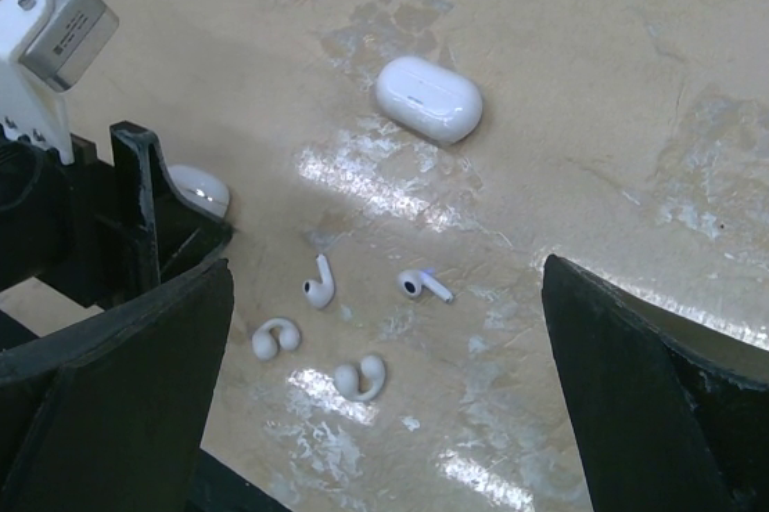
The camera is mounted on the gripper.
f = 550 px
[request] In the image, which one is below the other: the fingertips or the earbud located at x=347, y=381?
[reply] The earbud located at x=347, y=381.
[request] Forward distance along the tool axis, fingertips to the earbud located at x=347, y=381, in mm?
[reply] 31 millimetres.
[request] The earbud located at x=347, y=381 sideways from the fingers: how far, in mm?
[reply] 22 millimetres left.
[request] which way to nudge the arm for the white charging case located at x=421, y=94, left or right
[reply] Right.
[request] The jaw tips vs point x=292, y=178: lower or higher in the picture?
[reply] Lower.
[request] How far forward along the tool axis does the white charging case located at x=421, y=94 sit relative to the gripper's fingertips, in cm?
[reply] 16.4 centimetres.
